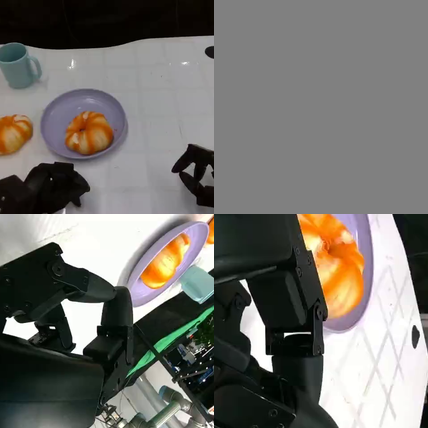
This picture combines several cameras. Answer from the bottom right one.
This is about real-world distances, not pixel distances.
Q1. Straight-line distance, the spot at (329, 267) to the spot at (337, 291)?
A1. 0.023 m

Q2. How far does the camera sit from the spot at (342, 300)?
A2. 0.241 m

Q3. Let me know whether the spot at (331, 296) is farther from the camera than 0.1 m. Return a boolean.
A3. true

